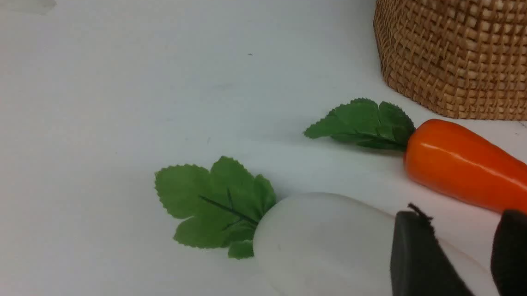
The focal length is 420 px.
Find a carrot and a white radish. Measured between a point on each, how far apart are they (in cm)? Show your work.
Carrot: pixel (484, 175), depth: about 24.7 cm
White radish: pixel (318, 236), depth: about 23.0 cm
Gap across the image: about 10.3 cm
Depth gap = 24.7 - 23.0 = 1.7 cm
Distance = sqrt(gap across the image^2 + depth gap^2) = sqrt(10.3^2 + 1.7^2) = 10.4 cm
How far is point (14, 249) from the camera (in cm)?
22.4
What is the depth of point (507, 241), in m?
0.11
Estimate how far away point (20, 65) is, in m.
0.34
